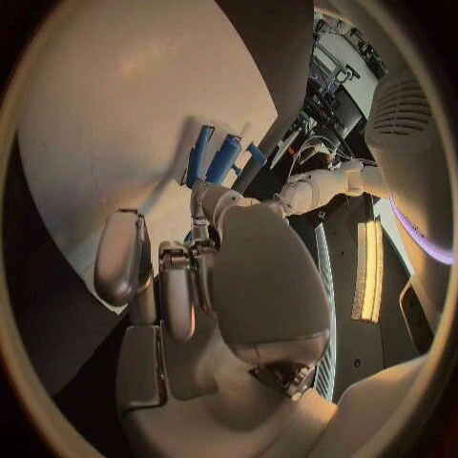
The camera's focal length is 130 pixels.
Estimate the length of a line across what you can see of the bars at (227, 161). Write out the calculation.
Real size ≈ 2.4 cm
Opposite edges: (215, 155), (234, 165)
Apparent size = √((234 - 215)² + (165 - 155)²) = 21 px
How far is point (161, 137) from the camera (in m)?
0.080
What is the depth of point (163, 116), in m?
0.069
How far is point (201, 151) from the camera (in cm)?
10.8
